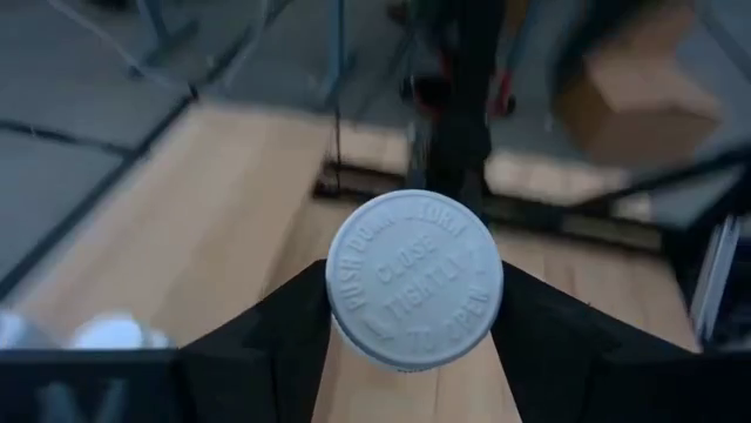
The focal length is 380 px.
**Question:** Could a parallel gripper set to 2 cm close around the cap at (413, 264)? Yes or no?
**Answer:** no

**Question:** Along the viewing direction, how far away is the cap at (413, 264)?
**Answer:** 9.4 cm

